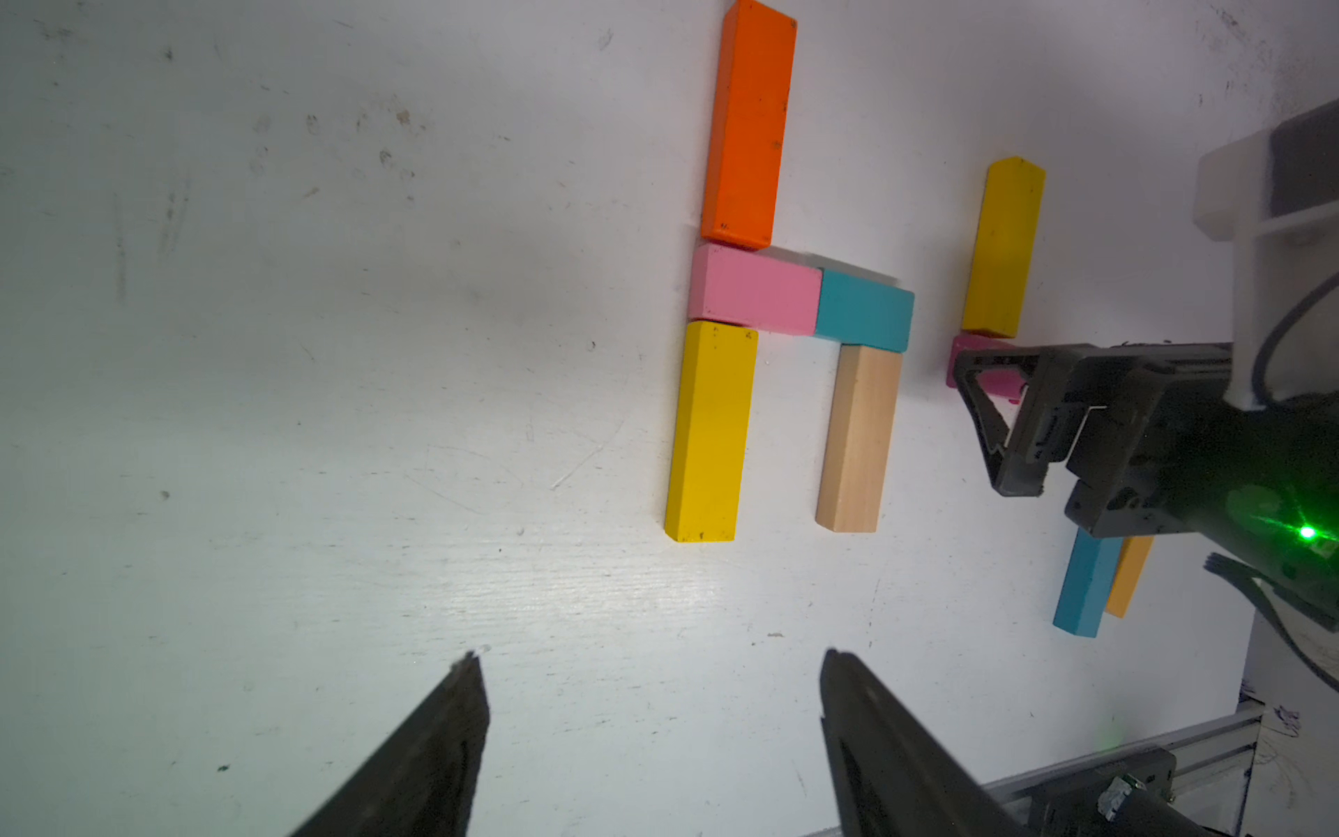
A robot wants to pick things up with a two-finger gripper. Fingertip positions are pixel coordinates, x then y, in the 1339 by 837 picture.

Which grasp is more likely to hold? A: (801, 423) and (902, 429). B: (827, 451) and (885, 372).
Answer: A

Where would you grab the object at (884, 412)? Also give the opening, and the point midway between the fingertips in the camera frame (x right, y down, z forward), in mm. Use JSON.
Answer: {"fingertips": [[812, 377], [909, 366]], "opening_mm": 63, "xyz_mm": [103, -20, 241]}

